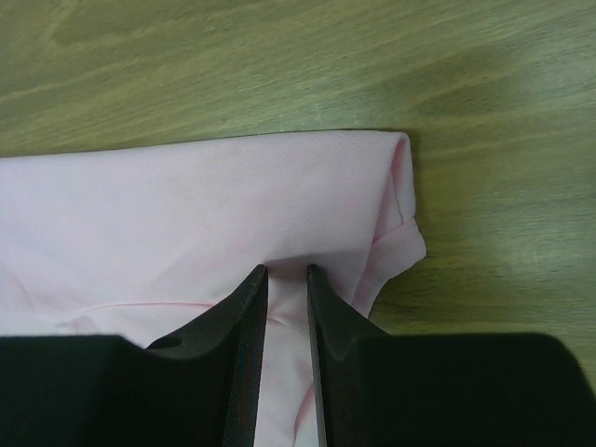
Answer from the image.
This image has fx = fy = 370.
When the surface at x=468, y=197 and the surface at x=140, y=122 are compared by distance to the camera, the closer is the surface at x=468, y=197.
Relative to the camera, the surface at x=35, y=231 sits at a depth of 21.6cm.
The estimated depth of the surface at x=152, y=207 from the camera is 17.6cm.
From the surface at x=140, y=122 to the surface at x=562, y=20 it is 16.0cm.
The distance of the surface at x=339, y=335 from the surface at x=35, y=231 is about 21.6cm.
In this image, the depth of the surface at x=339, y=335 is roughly 8.0cm.
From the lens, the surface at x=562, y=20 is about 10.0cm away.
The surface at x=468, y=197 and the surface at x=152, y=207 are 13.9cm apart.
